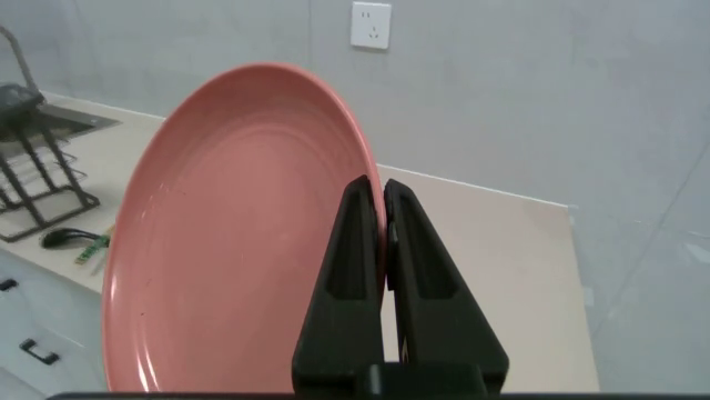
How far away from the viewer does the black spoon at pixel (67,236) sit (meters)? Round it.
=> That's 0.59 meters.
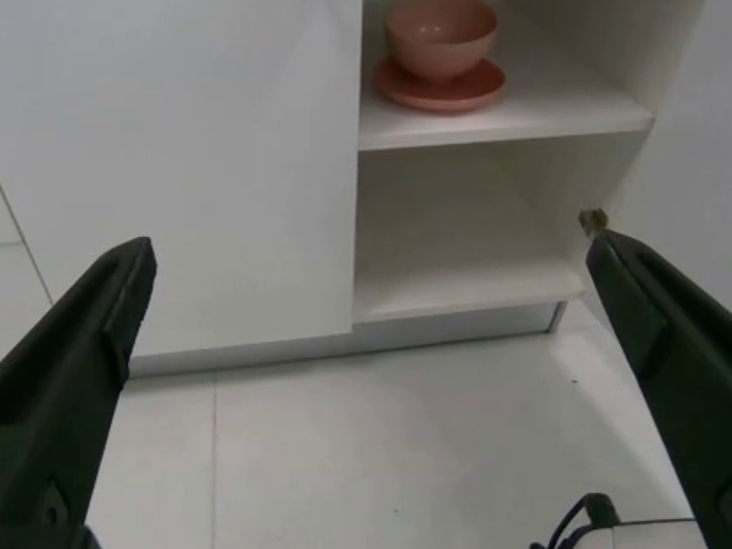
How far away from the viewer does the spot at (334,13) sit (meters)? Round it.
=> That's 0.56 meters.
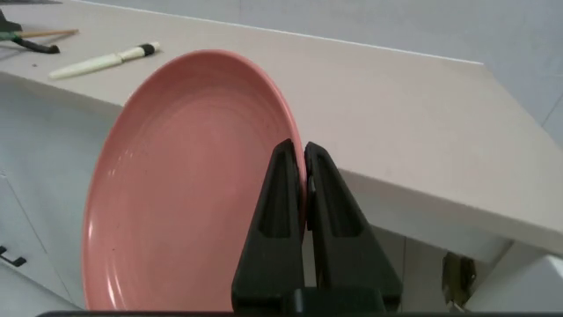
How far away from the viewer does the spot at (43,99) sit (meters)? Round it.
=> That's 0.36 meters.
